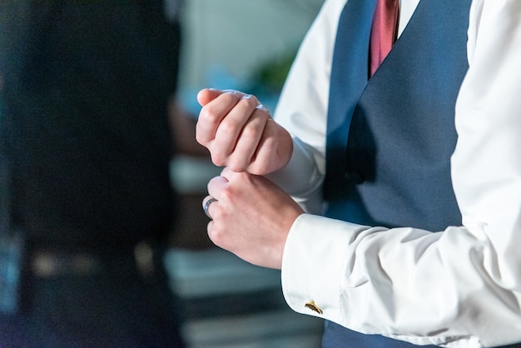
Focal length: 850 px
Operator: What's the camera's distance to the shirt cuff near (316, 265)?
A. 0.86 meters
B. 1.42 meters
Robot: A
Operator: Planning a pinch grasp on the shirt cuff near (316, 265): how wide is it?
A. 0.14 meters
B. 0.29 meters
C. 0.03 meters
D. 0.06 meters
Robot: D
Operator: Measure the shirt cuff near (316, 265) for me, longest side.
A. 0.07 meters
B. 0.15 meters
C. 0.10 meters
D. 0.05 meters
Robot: C
